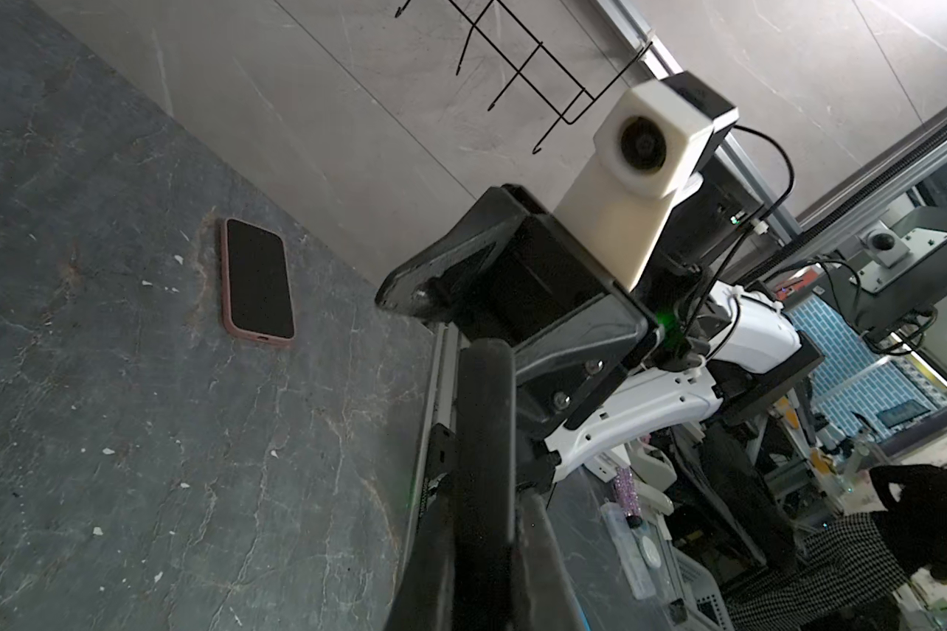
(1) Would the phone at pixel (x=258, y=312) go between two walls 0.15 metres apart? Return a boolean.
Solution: true
